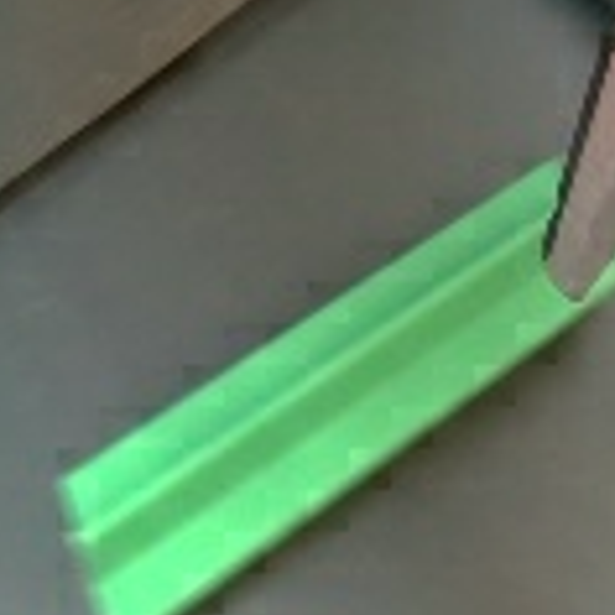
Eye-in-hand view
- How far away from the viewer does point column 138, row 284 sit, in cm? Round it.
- 24 centimeters
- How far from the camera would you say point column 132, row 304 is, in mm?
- 241 millimeters
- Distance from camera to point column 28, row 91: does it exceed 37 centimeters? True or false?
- false
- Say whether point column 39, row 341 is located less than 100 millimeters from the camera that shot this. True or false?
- false
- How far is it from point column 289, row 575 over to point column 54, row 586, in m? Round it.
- 0.06 meters
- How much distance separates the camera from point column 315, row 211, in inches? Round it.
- 10 inches
